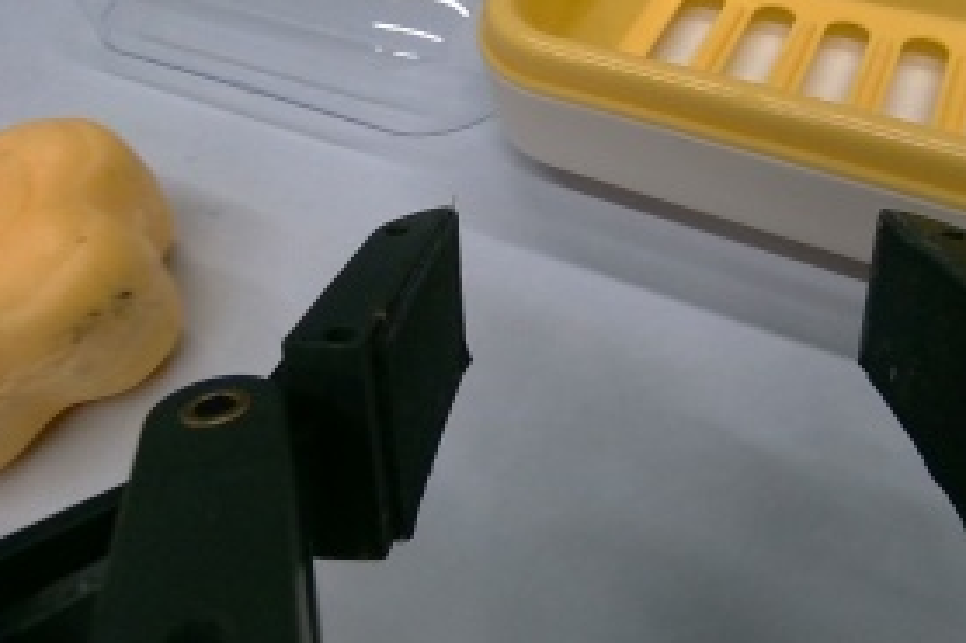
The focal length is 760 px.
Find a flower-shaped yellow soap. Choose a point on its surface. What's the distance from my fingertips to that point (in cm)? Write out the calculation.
Where the fingertips would meet: pixel (659, 280), depth ≈ 11.2 cm
Flower-shaped yellow soap: pixel (19, 290), depth ≈ 11.1 cm
Forward = object depth - fingertip depth = 11.1 - 11.2 = -0.1 cm
Right of the fingertips ≈ -9.5 cm
Down from the fingertips ≈ 0.2 cm
Distance = sqrt(forward^2 + right^2 + down^2) = sqrt((-0.1)^2 + (-9.5)^2 + 0.2^2) = 9.5 cm
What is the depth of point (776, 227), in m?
0.14
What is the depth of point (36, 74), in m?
0.20
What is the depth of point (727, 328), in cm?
13.6
